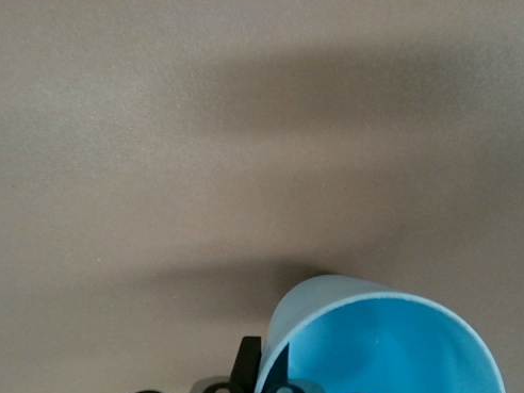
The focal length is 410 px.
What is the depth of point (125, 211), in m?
0.188
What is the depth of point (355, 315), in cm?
19.9
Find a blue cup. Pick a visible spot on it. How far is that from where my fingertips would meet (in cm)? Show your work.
Where the fingertips would meet: at (263, 373), depth ~ 16.4 cm
Blue cup: at (373, 340), depth ~ 20.0 cm
Forward = object depth - fingertip depth = 20.0 - 16.4 = 3.6 cm
Right of the fingertips ~ 5.1 cm
Down from the fingertips ~ -0.3 cm
Straight-line distance = sqrt(forward**2 + right**2 + down**2) = sqrt(3.6**2 + 5.1**2 + (-0.3)**2) = 6.2 cm
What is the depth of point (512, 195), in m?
0.190
